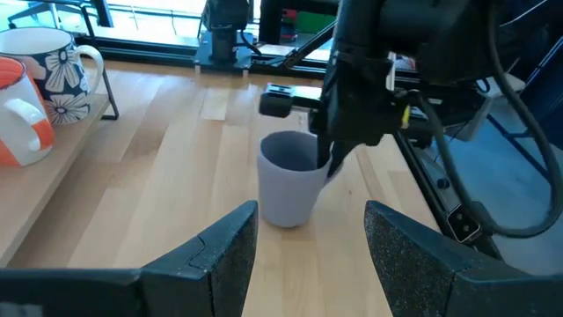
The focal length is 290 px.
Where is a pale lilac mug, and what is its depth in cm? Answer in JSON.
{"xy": [288, 180], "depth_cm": 31.2}
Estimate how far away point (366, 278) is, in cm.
33.9
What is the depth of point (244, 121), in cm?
52.8
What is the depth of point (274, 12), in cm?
107.8
